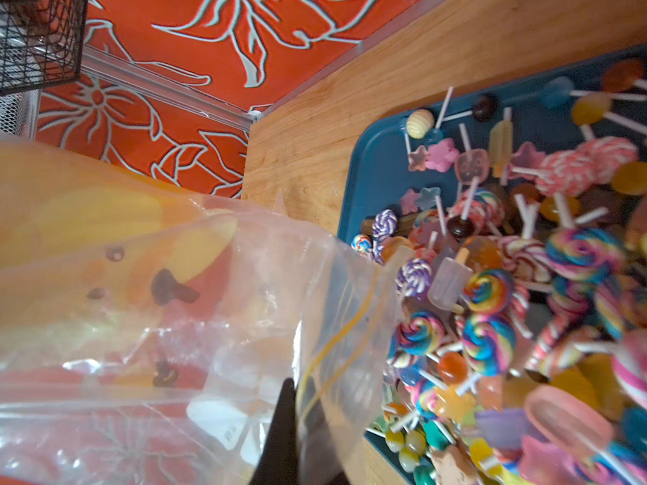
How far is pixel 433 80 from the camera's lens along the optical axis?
0.808 ft

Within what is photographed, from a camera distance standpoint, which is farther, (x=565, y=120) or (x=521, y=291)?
(x=565, y=120)

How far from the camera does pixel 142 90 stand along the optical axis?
503mm

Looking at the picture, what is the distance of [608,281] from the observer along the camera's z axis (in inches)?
4.85

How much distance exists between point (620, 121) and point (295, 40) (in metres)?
0.356

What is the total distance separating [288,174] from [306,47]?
16.8 cm

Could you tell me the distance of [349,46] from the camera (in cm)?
36.1

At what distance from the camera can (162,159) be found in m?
0.542

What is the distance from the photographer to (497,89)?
198mm

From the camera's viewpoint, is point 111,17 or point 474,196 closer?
point 474,196

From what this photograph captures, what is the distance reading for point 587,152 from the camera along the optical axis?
0.519ft

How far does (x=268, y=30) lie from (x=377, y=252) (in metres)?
0.325

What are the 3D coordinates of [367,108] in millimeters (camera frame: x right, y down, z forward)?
(47, -141, 309)

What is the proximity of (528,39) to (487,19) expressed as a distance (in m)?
0.040

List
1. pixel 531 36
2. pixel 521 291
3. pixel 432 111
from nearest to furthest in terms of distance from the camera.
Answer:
pixel 521 291, pixel 531 36, pixel 432 111

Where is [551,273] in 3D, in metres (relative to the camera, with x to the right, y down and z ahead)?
(0.109, 0.014, 0.143)

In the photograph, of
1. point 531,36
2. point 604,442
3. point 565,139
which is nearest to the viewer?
point 604,442

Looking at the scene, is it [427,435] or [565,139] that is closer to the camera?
[565,139]

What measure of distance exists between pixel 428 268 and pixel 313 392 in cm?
11.3

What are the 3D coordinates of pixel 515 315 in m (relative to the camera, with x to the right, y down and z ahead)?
(0.086, 0.031, 0.134)

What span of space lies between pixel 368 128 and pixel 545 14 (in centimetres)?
14.1

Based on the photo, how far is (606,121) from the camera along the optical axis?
0.158 metres

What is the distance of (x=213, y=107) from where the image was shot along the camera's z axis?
1.867 ft
